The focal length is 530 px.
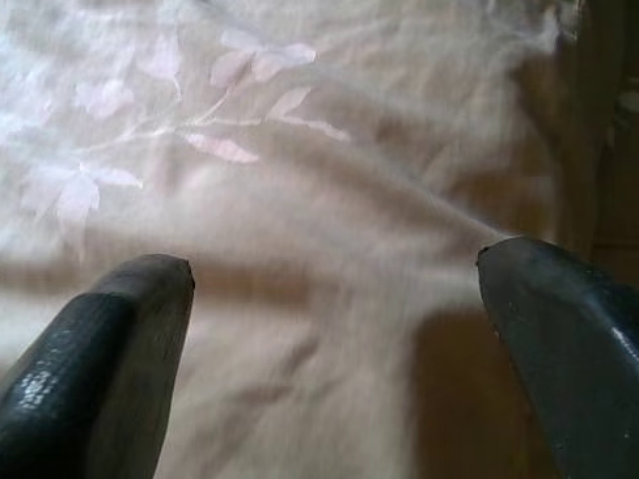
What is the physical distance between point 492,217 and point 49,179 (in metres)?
0.131

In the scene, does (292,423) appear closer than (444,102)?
Yes

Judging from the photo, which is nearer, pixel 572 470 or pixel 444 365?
pixel 572 470

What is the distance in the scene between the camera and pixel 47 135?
173mm

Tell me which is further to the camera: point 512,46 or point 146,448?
point 512,46

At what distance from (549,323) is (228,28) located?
0.144 meters

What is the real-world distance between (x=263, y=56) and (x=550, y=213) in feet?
0.324

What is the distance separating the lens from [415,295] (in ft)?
0.394

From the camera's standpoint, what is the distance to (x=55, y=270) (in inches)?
5.82

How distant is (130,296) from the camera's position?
75 mm

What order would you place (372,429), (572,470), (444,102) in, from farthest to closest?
(444,102) > (372,429) > (572,470)

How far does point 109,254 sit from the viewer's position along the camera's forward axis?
0.475 ft

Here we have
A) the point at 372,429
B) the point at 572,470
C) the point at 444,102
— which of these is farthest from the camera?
the point at 444,102

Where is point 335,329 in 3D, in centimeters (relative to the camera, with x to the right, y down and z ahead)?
(0.4, 2.0, 12.0)

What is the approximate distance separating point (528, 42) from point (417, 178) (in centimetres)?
6.6

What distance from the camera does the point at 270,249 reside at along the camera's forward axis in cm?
13.3

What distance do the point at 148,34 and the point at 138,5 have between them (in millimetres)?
17

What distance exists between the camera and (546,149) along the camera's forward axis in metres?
0.148

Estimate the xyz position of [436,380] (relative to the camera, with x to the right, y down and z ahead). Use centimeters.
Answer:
(2.6, 3.1, 11.4)

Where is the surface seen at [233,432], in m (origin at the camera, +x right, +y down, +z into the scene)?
(-0.019, 0.043, 0.117)

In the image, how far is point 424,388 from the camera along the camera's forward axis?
0.113m

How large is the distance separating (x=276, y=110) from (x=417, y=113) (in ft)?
0.134

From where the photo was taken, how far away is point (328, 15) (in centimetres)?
17.0
